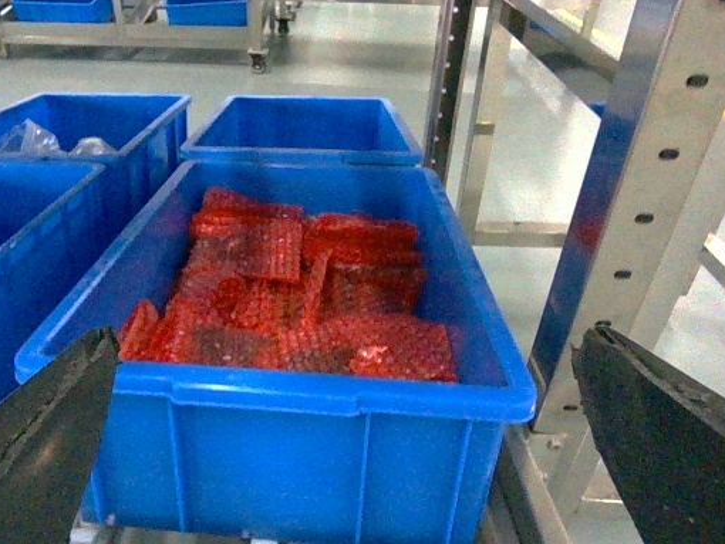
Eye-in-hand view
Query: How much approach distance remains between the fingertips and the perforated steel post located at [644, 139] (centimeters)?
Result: Roughly 26.8 cm.
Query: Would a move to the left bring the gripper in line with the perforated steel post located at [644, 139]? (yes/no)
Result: No.
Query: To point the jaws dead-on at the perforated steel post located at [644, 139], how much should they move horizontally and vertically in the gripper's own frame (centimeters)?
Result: Right: 21.5 cm, down: 7.1 cm.
